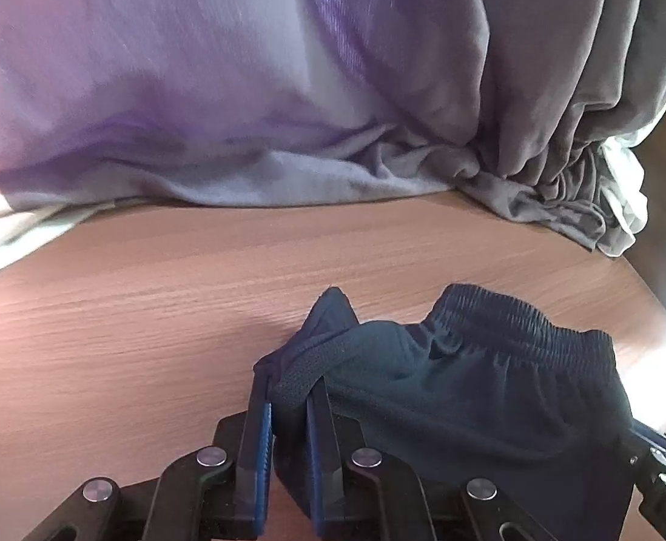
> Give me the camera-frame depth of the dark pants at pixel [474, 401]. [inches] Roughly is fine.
7
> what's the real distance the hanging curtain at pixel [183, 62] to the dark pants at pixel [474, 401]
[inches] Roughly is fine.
10
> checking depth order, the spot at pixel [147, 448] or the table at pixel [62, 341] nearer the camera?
spot at pixel [147, 448]
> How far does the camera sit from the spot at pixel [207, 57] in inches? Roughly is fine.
8
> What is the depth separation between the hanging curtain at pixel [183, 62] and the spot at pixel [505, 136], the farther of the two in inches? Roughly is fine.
7
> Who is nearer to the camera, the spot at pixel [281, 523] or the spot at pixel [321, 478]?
spot at pixel [321, 478]
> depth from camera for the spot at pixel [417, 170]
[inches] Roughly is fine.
16
